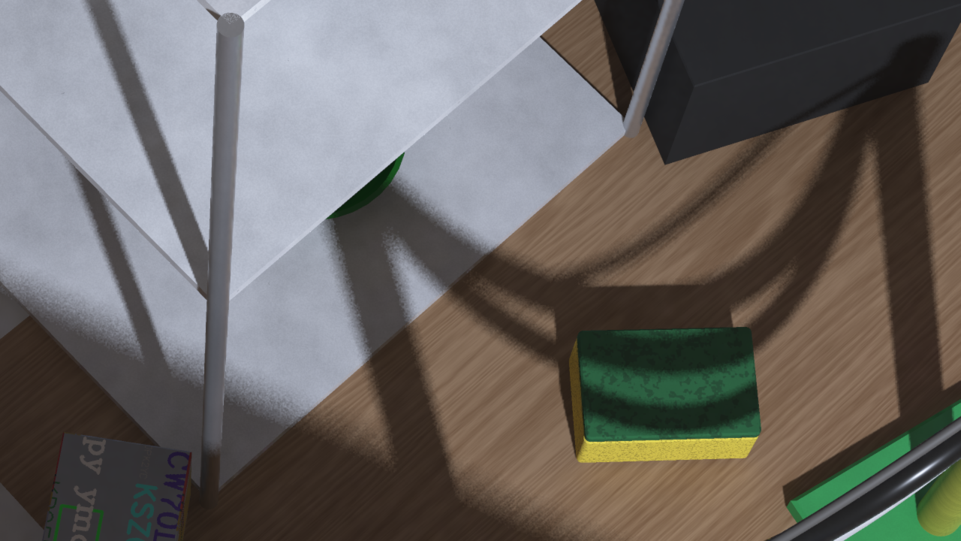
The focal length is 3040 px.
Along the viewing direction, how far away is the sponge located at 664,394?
approx. 1.52 metres

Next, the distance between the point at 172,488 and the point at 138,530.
approx. 0.03 metres

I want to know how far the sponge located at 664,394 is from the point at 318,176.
approx. 0.29 metres

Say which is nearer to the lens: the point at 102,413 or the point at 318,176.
the point at 318,176

